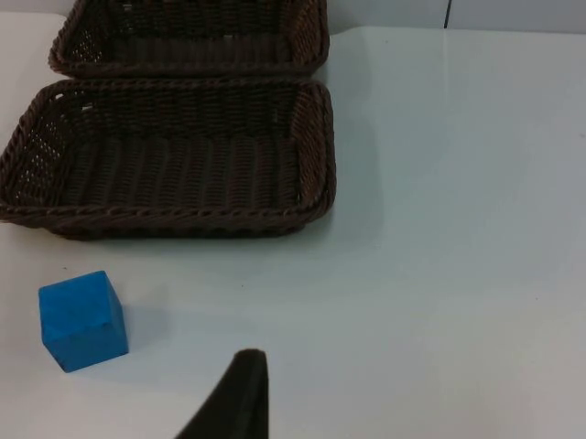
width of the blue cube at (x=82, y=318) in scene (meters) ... 0.065
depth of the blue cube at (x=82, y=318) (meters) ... 0.406
